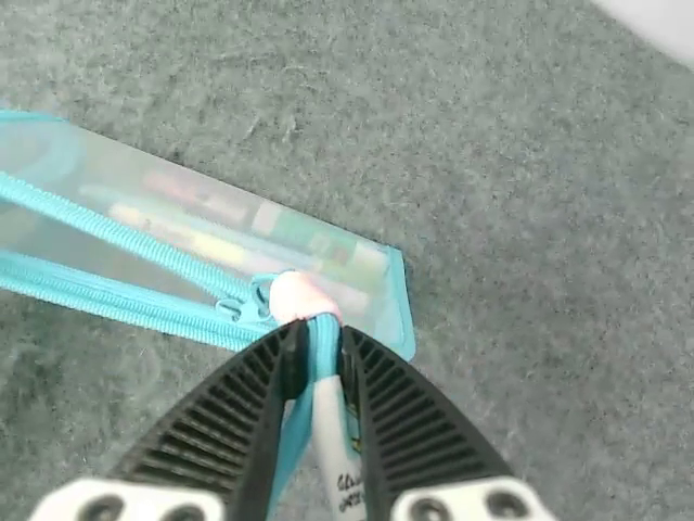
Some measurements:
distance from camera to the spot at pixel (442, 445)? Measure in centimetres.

8.9 centimetres

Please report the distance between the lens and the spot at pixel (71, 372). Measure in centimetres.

27.3 centimetres

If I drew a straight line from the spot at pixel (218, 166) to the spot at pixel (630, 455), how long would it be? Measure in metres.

0.326 metres

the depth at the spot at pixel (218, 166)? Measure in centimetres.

30.4 centimetres

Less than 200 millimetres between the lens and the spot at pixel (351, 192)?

no

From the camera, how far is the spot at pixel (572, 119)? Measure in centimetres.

35.4 centimetres

